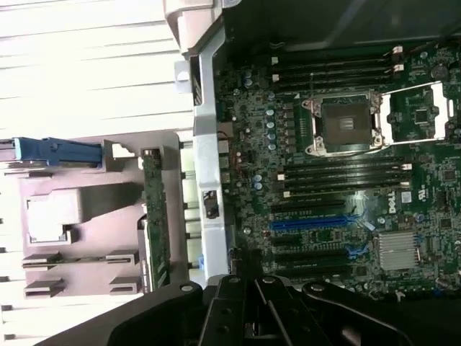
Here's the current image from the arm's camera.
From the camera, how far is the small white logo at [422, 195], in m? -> ~0.342 metres
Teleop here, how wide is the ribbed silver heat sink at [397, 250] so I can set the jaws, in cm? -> ~4.4 centimetres
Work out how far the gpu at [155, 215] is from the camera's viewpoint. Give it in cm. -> ~30.7 centimetres
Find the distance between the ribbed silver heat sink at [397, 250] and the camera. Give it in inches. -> ~13.2 inches
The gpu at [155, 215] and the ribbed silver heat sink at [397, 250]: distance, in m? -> ~0.287 metres
